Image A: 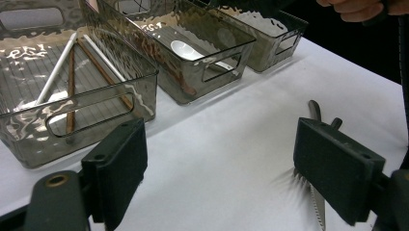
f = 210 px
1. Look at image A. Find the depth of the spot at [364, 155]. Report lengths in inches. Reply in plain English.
Around 2.6 inches.
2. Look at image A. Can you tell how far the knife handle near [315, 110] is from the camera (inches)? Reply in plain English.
Maybe 13.8 inches.
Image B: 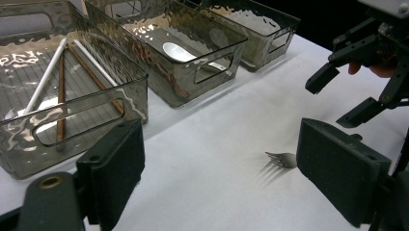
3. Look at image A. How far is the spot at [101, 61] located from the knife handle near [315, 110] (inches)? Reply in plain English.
roughly 14.5 inches
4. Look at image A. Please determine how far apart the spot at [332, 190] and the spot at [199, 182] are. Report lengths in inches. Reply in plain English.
Estimated: 6.7 inches.
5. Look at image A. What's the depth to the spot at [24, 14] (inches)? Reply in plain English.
Maybe 12.9 inches.
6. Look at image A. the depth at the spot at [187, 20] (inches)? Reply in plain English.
I'd estimate 17.8 inches.
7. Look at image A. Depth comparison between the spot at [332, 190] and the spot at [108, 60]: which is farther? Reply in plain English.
The spot at [108, 60] sits farther back.
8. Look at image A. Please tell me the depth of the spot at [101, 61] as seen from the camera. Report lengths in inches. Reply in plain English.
Looks like 13.8 inches.
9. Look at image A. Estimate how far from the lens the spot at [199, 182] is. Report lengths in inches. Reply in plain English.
It's about 9.2 inches away.
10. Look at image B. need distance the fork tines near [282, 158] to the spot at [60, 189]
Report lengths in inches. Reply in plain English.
Straight line: 10.2 inches.
